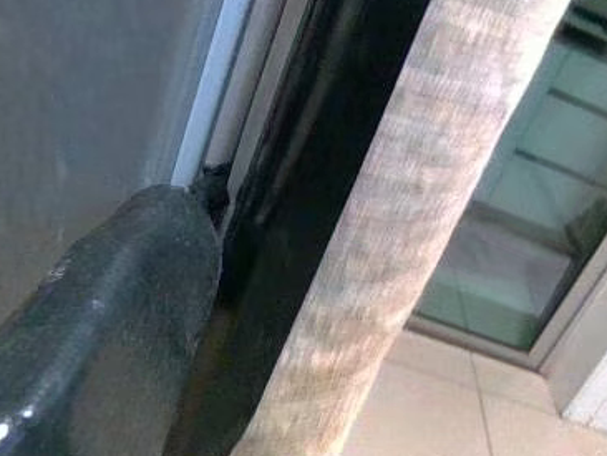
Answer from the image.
Question: So how far is the point at x=302, y=173 from the point at x=128, y=259? [inches] Format: JSON
Answer: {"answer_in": 1}

Question: So how far is the point at x=25, y=229 from the point at x=286, y=446? [inches] Format: JSON
Answer: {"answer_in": 2}

Question: So how far is the point at x=345, y=219 from the point at x=357, y=38? [inches] Format: JSON
Answer: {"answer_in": 1}

Question: Estimate the camera's range to the point at x=286, y=446. [inches] Format: JSON
Answer: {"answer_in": 5}

Question: Which is closer to the camera if you compare the point at x=128, y=259 and the point at x=25, y=229? Format: JSON
Answer: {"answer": "point at x=128, y=259"}

Question: What's the depth of the point at x=111, y=312 in this frame? [inches] Format: JSON
Answer: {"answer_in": 3}

Question: What distance separates the point at x=345, y=219 from the camera? [inches] Format: JSON
Answer: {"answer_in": 4}

